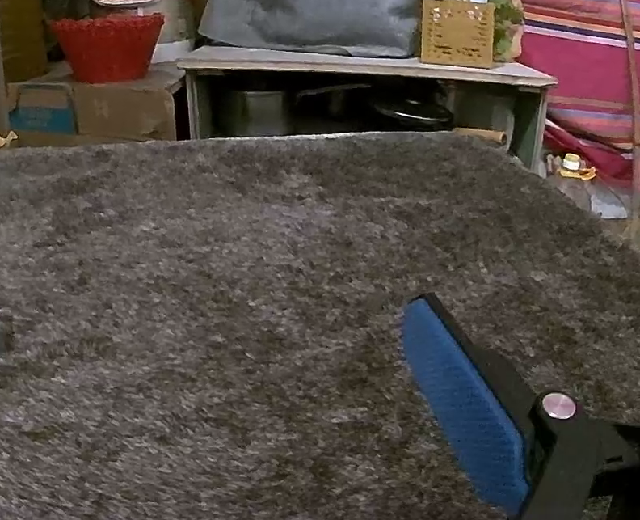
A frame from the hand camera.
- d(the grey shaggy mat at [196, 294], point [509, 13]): 41.7 inches.
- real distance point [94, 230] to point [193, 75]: 23.5 inches.
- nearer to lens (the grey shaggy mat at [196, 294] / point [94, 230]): The grey shaggy mat at [196, 294].
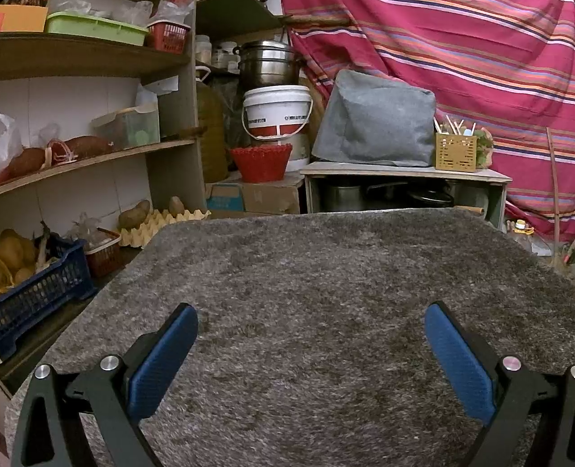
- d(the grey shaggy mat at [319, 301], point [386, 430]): 7.2 inches.
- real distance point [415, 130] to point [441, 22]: 25.6 inches.
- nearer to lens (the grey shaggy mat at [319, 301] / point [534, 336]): Point [534, 336].
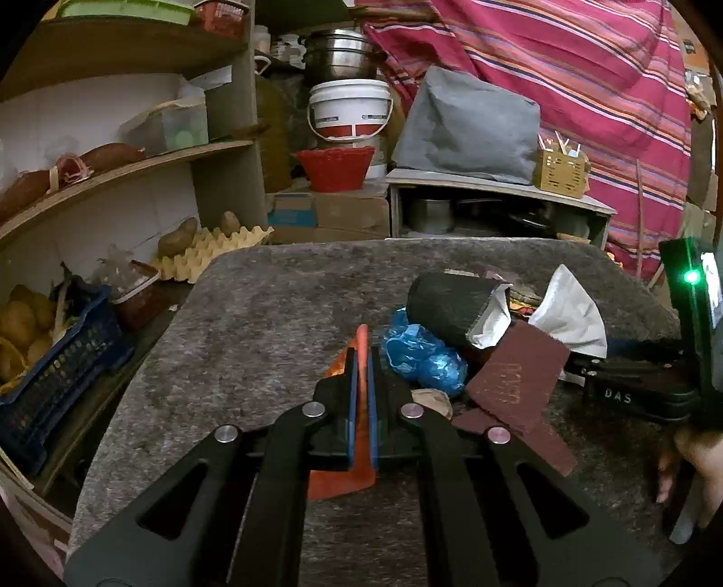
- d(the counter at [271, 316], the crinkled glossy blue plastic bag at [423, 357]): 6.7 inches.
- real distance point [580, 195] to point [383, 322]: 31.8 inches.
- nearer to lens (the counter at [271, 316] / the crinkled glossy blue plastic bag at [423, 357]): The crinkled glossy blue plastic bag.
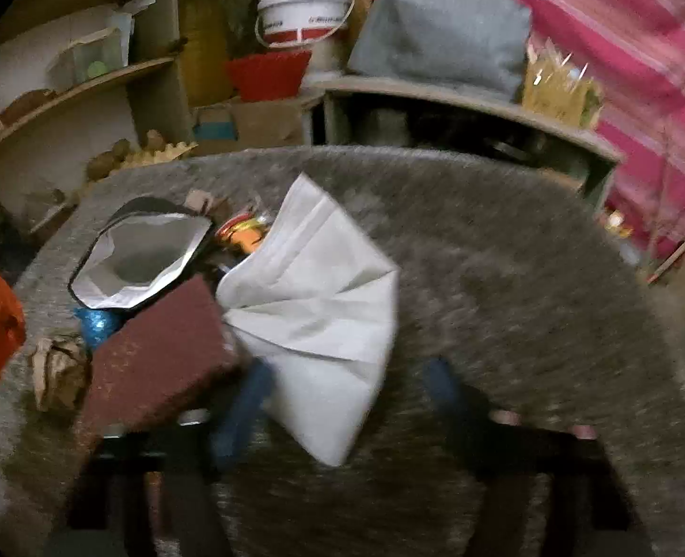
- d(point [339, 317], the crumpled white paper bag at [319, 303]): 0.4 inches.
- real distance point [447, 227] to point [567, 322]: 4.7 inches.
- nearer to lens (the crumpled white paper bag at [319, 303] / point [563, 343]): The crumpled white paper bag at [319, 303].
